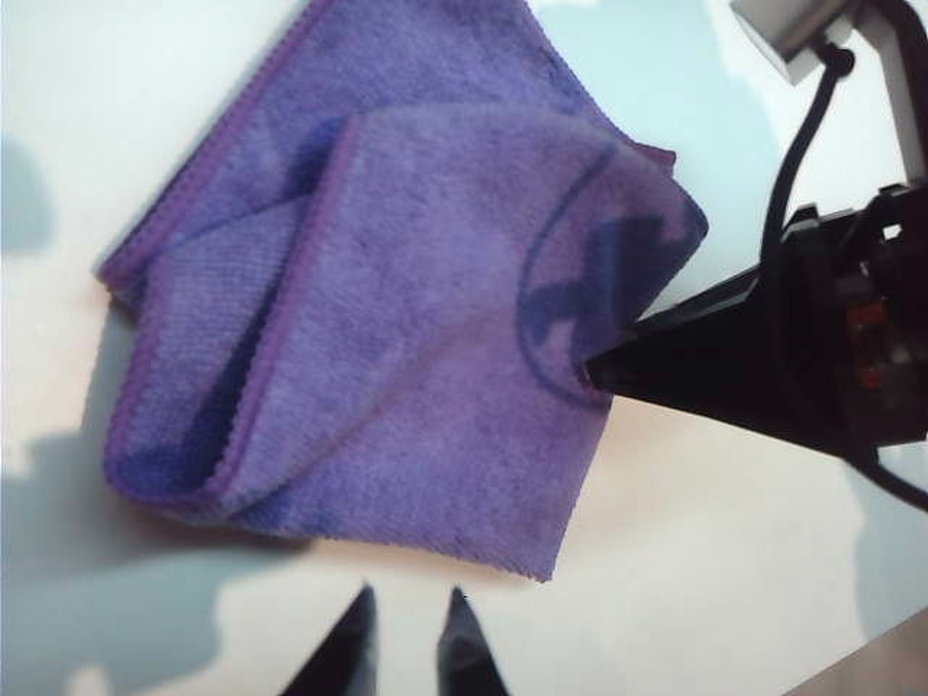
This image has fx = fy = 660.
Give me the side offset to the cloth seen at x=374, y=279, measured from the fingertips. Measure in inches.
Measured sideways from the fingers, the position of the cloth is 0.7 inches left.
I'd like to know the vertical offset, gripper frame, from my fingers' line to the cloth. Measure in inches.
Seen from the wrist camera, the cloth sits off the gripper axis vertically, at 0.6 inches up.
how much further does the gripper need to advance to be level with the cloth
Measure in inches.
Along where the gripper points, the separation between its tips and the cloth is 3.5 inches.
